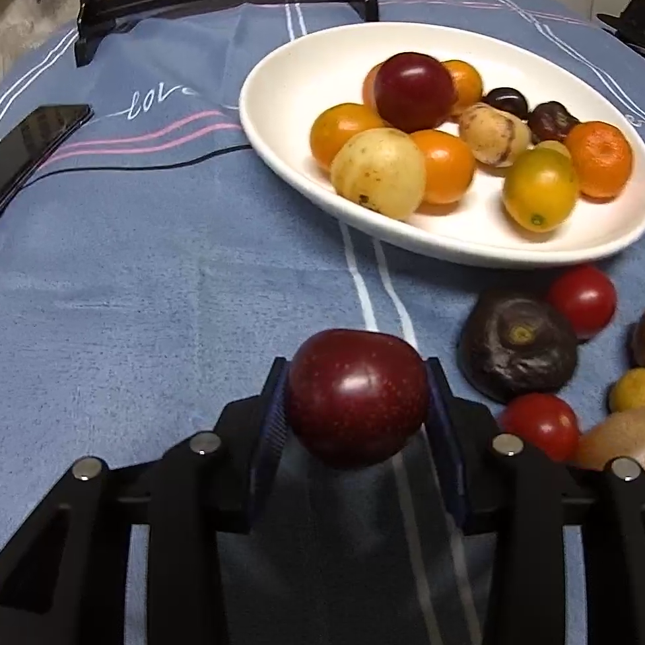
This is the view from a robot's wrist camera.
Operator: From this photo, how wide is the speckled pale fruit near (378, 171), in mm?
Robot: 37 millimeters
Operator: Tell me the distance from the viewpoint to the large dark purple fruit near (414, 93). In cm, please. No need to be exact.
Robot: 17 centimeters
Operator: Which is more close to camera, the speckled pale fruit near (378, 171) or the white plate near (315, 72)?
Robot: the speckled pale fruit
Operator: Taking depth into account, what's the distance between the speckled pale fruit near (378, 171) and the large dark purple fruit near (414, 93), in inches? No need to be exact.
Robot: 2 inches
